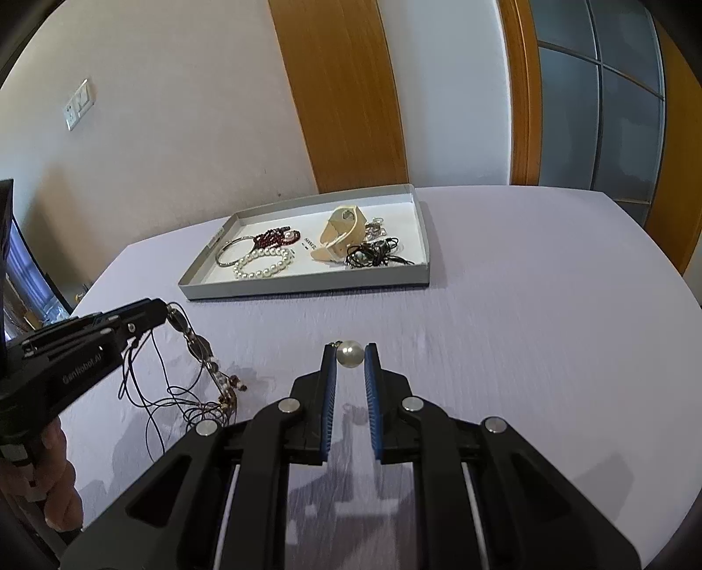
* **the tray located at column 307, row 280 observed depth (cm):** 26
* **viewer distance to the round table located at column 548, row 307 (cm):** 20
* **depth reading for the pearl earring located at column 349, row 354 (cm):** 12
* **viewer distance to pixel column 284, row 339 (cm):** 24
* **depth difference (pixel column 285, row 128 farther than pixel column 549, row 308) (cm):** 21
